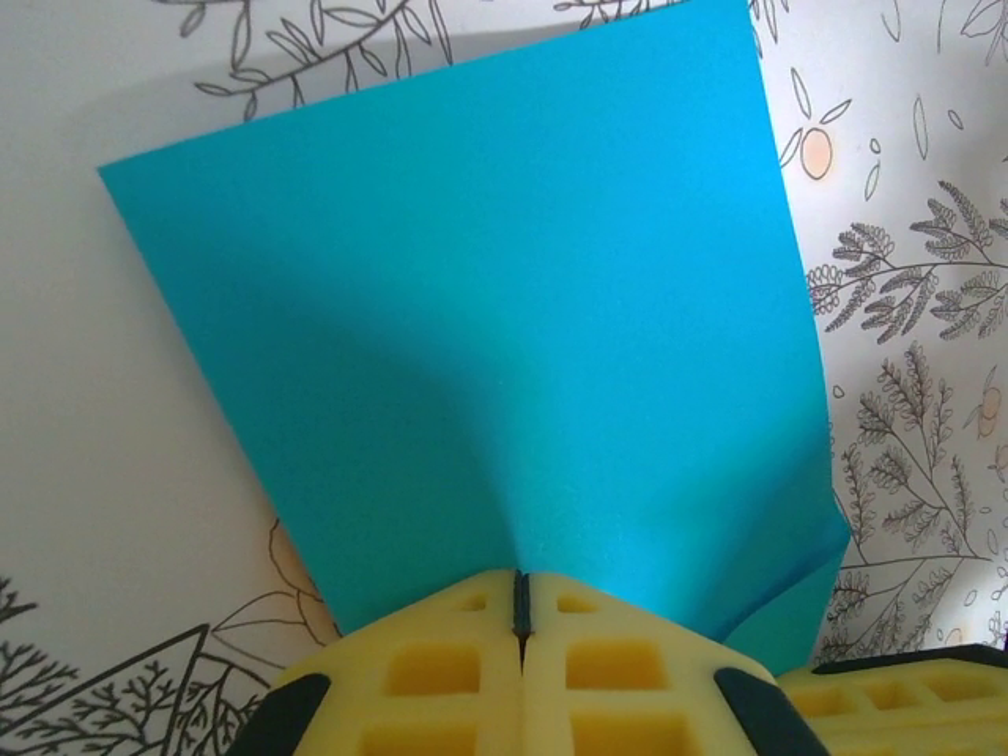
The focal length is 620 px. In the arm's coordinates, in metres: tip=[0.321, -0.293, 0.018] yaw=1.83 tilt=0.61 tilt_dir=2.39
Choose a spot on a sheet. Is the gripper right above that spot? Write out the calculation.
Sheet: at (473, 315)
Going straight down, the gripper lands at: (513, 597)
Offset right in the picture: about -0.007 m
Offset up in the picture: about 0.044 m
Picture right, in the arm's axes = (cos(yaw), sin(yaw)) = (cos(1.83), sin(1.83)) = (-0.256, 0.967)
Picture up, in the arm's axes = (-sin(yaw), cos(yaw)) = (-0.967, -0.256)
Move = offset right * picture right + offset up * picture up = -0.007 * (-0.256, 0.967) + 0.044 * (-0.967, -0.256) = (-0.041, -0.018) m
Target = tip + move = (0.321, -0.293) + (-0.041, -0.018) = (0.280, -0.311) m
Length of the move = sqrt((-0.041)^2 + (-0.018)^2) = 0.045 m
Lined up (within 0.02 m)? 0.045 >= 0.02, so no
